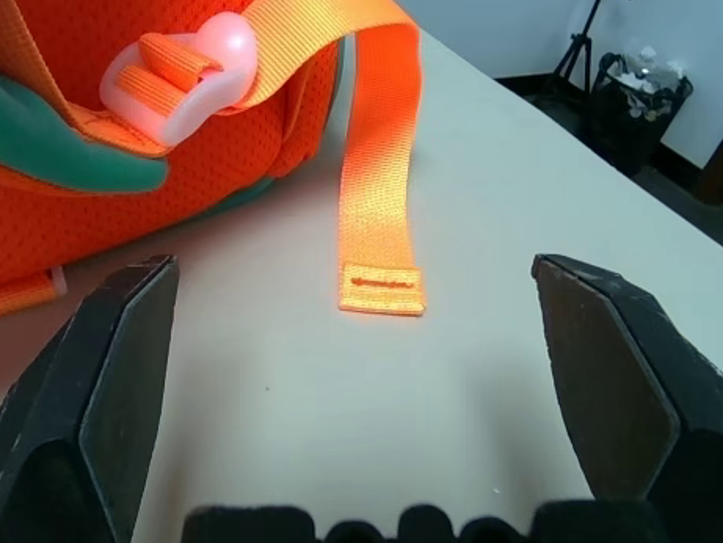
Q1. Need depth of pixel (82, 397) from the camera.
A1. 7.8 centimetres

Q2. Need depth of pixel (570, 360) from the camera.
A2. 11.8 centimetres

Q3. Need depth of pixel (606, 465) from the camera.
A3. 10.2 centimetres

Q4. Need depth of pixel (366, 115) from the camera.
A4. 26.0 centimetres

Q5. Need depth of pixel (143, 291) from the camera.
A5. 10.5 centimetres

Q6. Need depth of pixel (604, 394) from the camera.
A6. 10.3 centimetres

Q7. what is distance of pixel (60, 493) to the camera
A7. 7.7 centimetres

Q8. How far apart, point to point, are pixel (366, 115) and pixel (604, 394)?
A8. 18.3 centimetres

